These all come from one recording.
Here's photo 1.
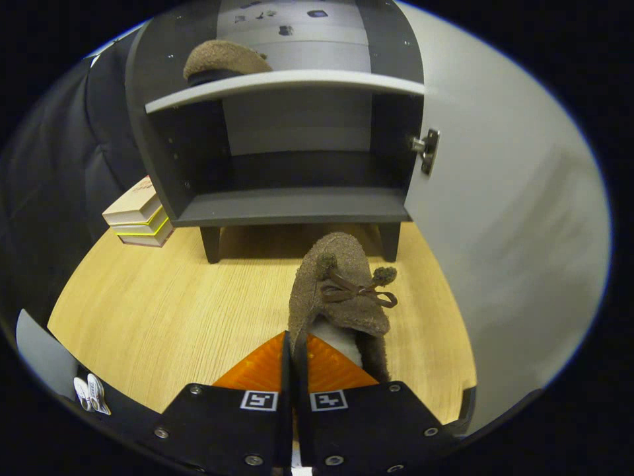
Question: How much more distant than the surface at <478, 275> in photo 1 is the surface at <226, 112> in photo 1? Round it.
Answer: approximately 24 cm

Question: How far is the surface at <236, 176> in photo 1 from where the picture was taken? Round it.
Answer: approximately 36 cm

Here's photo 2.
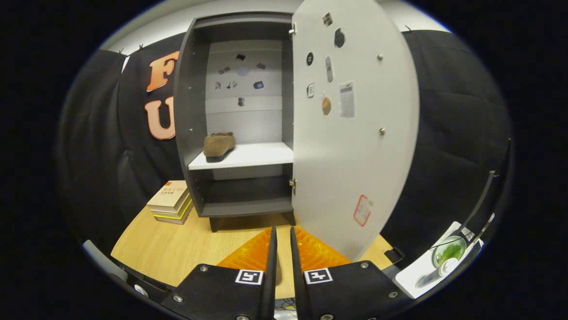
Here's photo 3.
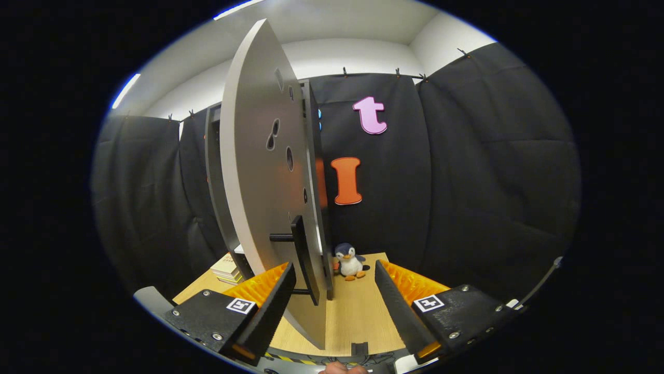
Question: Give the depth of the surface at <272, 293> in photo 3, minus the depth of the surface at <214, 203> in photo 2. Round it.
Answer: -42 cm

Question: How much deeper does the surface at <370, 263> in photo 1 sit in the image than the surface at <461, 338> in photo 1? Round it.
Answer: approximately 11 cm

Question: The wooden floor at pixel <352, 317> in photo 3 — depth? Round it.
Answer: approximately 47 cm

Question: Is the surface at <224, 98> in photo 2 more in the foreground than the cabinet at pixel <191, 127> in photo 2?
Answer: no

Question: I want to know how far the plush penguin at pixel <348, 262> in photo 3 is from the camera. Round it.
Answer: approximately 73 cm

